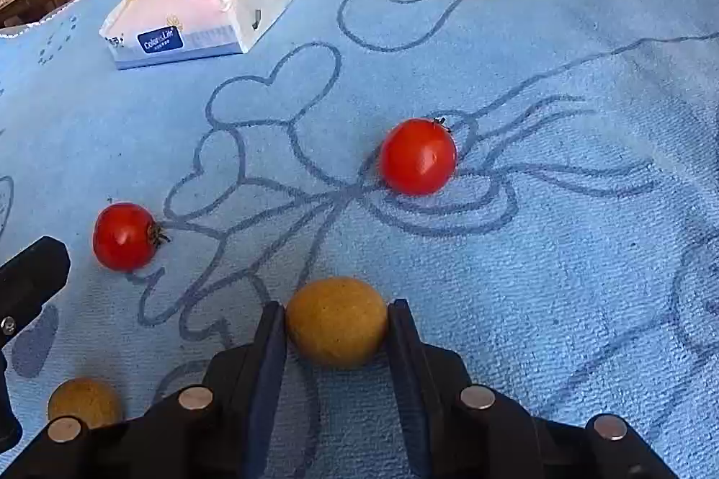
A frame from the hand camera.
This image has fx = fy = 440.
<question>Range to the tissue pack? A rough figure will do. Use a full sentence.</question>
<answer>In camera coordinates, the tissue pack has a depth of 239 mm.</answer>
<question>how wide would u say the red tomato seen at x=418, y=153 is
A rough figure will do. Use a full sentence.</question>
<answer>Edge to edge, the red tomato seen at x=418, y=153 spans 27 mm.</answer>
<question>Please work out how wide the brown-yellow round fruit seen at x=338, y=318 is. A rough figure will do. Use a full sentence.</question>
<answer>The span of the brown-yellow round fruit seen at x=338, y=318 from edge to edge is 27 mm.</answer>
